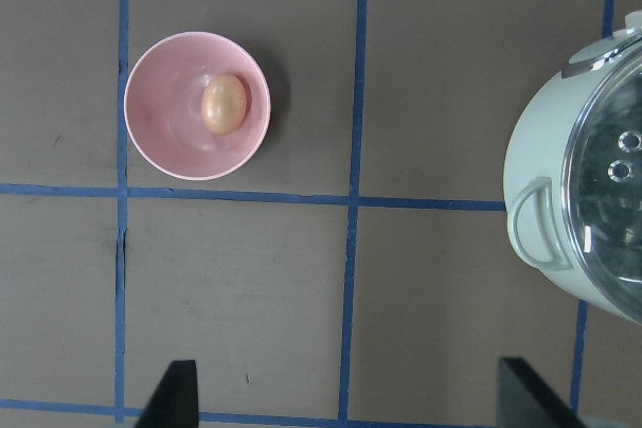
- gripper translation to the egg located at <224, 100>: left: 8.9 centimetres, then up: 11.4 centimetres, then forward: 31.2 centimetres
